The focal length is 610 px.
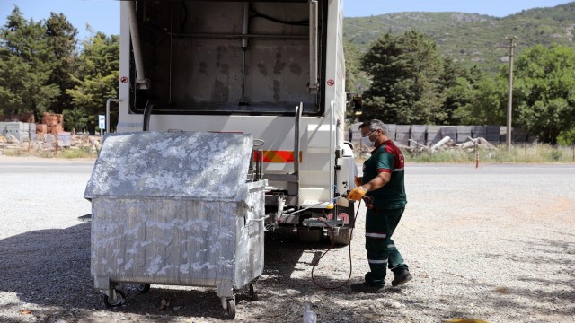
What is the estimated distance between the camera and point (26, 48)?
185 ft

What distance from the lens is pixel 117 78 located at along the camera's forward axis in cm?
4888

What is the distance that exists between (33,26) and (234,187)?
194ft

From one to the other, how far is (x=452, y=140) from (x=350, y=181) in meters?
29.2

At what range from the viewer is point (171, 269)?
466cm

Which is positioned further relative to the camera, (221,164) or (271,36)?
(271,36)

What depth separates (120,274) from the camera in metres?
4.73

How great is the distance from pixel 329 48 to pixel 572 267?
3.77 m

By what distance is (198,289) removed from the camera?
560cm

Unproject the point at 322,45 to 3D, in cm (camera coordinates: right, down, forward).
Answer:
(37, -120, 631)

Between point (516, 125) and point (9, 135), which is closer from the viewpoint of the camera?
point (9, 135)

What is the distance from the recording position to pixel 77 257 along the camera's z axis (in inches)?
274

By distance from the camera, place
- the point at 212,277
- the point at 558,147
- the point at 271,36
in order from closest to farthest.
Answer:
1. the point at 212,277
2. the point at 271,36
3. the point at 558,147

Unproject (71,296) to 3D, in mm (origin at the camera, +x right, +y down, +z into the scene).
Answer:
(-1864, 1166, 5277)

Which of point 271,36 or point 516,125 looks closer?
point 271,36

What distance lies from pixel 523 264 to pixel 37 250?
19.0 ft

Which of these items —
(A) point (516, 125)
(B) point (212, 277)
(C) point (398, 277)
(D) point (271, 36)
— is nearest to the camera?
(B) point (212, 277)

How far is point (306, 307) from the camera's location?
15.5 ft

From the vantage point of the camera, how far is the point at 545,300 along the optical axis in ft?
18.2

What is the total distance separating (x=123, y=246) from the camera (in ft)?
15.5

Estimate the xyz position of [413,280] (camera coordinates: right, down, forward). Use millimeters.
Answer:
(1299, 1225, 6297)

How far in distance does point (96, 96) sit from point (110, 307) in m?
46.5

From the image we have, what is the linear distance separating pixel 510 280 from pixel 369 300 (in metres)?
1.79
